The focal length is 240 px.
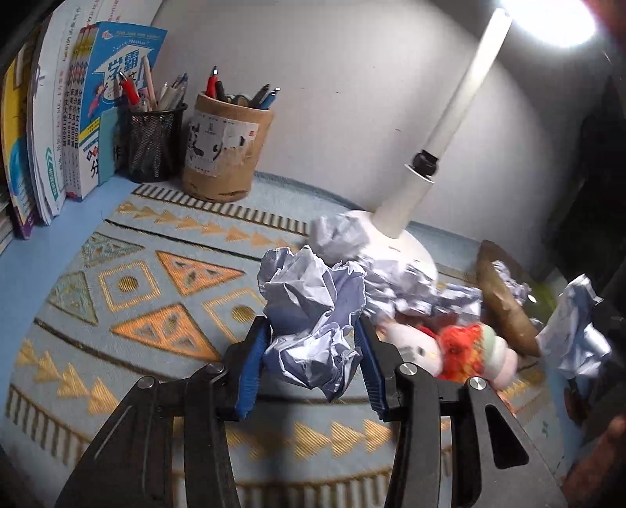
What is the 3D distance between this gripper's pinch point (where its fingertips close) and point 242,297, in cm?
8.1

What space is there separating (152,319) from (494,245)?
1.797 ft

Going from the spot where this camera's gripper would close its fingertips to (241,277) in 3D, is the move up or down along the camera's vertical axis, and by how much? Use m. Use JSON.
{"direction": "up", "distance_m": 0.020}

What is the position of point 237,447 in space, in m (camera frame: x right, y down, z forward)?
(-0.043, 0.110, 0.105)

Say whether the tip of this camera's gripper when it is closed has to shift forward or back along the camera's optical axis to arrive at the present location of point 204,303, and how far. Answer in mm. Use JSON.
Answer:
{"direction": "forward", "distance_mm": 41}

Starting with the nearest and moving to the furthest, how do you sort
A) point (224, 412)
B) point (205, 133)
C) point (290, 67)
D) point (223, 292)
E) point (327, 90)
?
point (224, 412), point (223, 292), point (205, 133), point (290, 67), point (327, 90)

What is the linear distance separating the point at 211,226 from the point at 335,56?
271 millimetres

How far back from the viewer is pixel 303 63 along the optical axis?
0.24 metres

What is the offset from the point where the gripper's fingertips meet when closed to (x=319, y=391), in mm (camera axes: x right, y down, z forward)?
(7, 58, 22)

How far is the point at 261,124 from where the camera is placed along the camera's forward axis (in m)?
0.23

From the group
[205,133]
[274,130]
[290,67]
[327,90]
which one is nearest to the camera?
[205,133]

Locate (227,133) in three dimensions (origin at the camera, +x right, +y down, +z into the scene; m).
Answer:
(-0.086, -0.133, 0.215)

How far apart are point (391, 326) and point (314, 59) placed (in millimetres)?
328

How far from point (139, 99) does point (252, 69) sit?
0.493 feet

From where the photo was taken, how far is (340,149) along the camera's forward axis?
0.32 meters

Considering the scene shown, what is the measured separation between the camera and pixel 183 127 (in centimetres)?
27.0

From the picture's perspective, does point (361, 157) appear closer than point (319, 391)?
No

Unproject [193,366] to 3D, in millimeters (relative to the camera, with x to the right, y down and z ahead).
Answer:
(-76, 69, 133)

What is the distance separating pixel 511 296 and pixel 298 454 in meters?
0.31

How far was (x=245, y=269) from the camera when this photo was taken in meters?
0.21

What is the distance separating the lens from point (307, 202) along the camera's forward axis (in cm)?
34.6

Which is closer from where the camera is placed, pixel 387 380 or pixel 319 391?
pixel 387 380

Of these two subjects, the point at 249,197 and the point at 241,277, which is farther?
the point at 249,197

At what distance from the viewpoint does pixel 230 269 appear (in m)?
0.21

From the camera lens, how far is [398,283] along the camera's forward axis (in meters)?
0.21

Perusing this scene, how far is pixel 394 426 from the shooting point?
0.478 ft

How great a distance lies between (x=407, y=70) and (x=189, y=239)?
1.168ft
